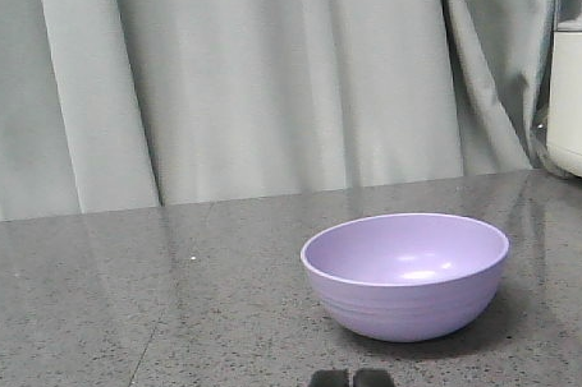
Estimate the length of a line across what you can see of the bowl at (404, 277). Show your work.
Actual size ~ 11.6 cm
Edges: (308, 277), (500, 277)
Size in pixels = 500 - 308 = 192 px
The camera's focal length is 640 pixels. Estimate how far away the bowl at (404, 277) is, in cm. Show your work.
Depth = focal length * actual size / size in pixels = 640 * 11.6 / 192 = 38.7 cm
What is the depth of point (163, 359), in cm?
42.5
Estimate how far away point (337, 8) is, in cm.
75.9
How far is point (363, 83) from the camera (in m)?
0.79
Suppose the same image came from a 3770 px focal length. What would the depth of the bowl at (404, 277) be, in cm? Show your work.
Depth = focal length * actual size / size in pixels = 3770 * 11.6 / 192 = 227.8 cm
